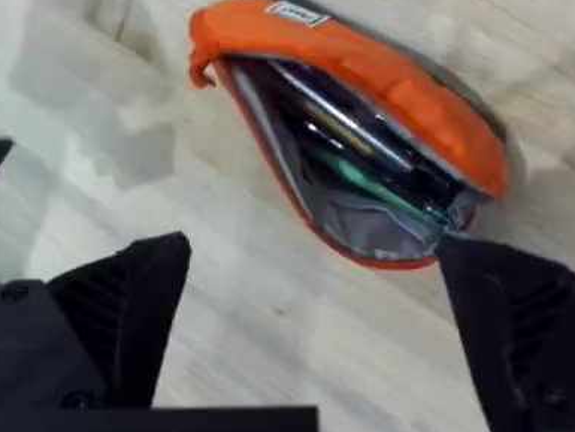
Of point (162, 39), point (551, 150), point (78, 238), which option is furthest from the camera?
point (78, 238)

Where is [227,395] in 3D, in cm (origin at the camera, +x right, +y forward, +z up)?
(-5.3, 49.1, -15.9)

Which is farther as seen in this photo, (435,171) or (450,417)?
(450,417)

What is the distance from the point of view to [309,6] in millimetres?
385

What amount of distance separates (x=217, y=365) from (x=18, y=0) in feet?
1.22

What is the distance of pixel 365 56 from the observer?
0.32 meters

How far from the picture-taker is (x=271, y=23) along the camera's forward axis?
336 mm

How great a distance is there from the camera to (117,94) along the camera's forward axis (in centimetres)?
47.3

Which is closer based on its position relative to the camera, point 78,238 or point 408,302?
point 408,302

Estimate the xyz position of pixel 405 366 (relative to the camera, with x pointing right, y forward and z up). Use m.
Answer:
(0.090, 0.413, -0.115)

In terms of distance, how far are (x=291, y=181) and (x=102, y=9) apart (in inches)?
10.39

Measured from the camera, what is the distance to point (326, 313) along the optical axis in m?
0.43

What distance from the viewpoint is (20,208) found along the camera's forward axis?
0.55 metres

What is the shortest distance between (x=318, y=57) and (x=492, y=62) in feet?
0.39

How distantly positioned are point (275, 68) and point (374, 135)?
7.7cm

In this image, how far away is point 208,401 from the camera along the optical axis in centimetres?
50.1

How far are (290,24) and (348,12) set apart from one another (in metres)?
0.06

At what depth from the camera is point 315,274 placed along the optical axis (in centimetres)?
42.9

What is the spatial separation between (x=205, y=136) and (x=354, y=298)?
176mm

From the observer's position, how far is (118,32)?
460 millimetres

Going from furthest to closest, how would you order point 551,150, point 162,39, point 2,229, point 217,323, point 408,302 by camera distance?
1. point 2,229
2. point 217,323
3. point 162,39
4. point 408,302
5. point 551,150

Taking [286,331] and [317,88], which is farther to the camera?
[286,331]

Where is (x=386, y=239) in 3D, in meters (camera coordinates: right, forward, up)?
(0.060, 0.332, -0.015)
